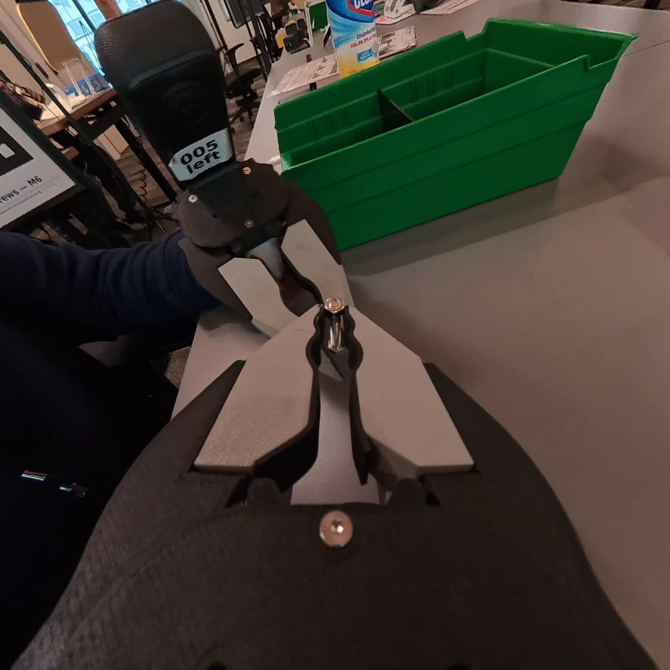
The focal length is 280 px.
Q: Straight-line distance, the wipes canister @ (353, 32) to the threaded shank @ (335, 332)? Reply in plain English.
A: The wipes canister @ (353, 32) and the threaded shank @ (335, 332) sit about 66.2 cm from each other.
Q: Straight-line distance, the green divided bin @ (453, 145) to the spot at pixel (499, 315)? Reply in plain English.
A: The green divided bin @ (453, 145) and the spot at pixel (499, 315) sit about 14.9 cm from each other.
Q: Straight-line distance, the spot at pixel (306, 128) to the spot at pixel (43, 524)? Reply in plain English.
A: The spot at pixel (306, 128) and the spot at pixel (43, 524) sit about 50.0 cm from each other.
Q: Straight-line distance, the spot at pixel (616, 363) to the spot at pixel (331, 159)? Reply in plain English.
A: The spot at pixel (616, 363) and the spot at pixel (331, 159) sit about 24.5 cm from each other.
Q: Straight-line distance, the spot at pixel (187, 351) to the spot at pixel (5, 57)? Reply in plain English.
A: The spot at pixel (187, 351) and the spot at pixel (5, 57) sit about 440.4 cm from each other.
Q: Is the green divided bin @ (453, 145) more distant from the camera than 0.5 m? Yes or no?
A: No.
